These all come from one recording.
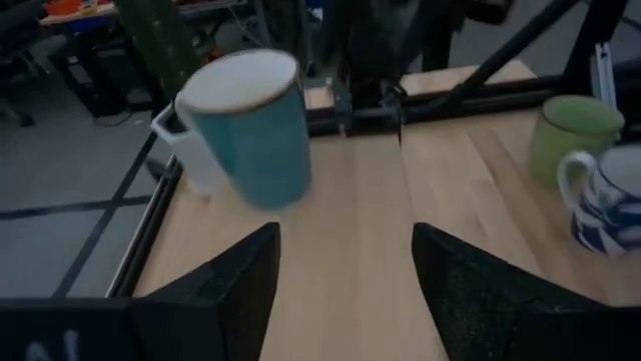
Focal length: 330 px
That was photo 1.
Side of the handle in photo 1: right.
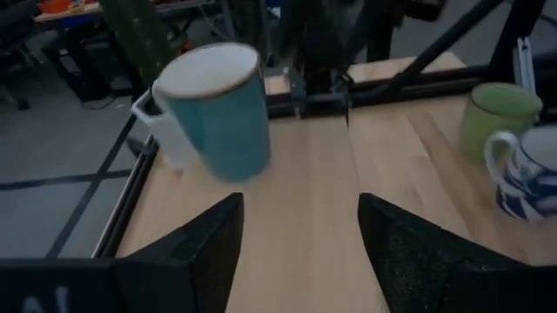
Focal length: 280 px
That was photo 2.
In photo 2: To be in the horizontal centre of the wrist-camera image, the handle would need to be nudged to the left.
